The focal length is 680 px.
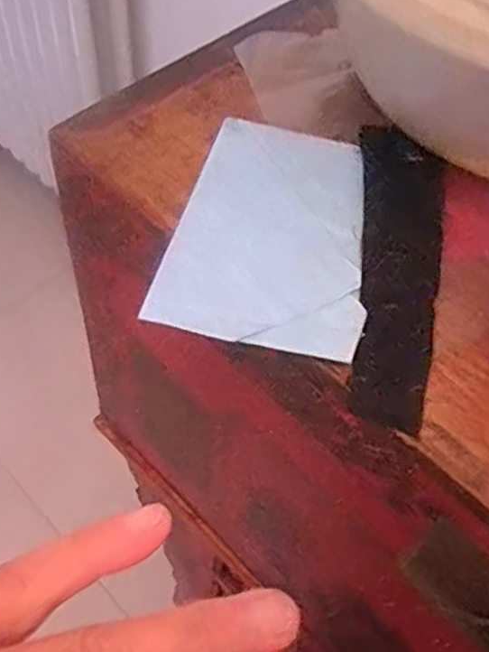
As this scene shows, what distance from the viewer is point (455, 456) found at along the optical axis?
309mm

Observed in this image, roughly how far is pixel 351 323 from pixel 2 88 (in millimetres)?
1507

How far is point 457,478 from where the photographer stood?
0.31 m

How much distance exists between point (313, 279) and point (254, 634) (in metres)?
0.21

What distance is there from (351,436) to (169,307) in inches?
4.46

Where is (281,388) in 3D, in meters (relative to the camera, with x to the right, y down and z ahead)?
(0.022, 0.036, 0.394)

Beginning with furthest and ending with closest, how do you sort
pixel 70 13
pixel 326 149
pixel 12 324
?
1. pixel 12 324
2. pixel 70 13
3. pixel 326 149

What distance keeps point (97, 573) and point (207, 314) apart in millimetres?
187

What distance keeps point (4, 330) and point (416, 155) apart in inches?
60.82

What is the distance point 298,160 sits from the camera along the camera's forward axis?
1.328ft

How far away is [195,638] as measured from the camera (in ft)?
0.52

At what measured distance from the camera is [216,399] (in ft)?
1.51

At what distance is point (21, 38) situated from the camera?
1.50 m

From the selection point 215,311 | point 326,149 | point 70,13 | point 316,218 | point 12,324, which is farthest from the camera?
point 12,324

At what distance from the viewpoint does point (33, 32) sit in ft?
4.88

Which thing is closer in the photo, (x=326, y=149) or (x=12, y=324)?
(x=326, y=149)

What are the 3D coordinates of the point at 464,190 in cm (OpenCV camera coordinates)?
(12.7, -7.8, 39.8)

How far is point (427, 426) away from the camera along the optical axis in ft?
1.03

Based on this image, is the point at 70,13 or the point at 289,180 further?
the point at 70,13

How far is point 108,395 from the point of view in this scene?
2.000 feet

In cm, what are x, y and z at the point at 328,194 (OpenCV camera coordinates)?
(4.8, -7.5, 38.8)

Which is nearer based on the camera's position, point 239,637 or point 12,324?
point 239,637

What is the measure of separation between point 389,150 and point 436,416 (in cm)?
17.4
